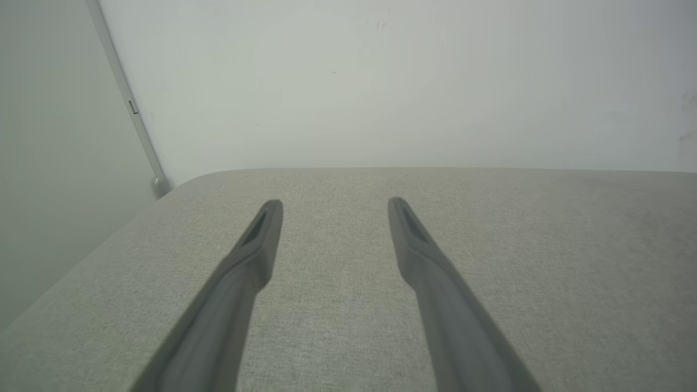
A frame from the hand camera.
Operator: i need the depth for the thin rail at pixel x=130, y=104
No need to be exact.
Robot: Approx. 28 inches.
Operator: nearer the camera? the spot at pixel x=400, y=336 or the spot at pixel x=419, y=158
Robot: The spot at pixel x=400, y=336.
Operator: What's the camera's distance to the spot at pixel x=349, y=366? No need to be exact.
Robot: Approx. 8 inches.
Operator: Estimate the true distance between the spot at pixel x=634, y=74 and the thin rail at pixel x=130, y=104. No need to be exact.
Robot: Approx. 48 inches.
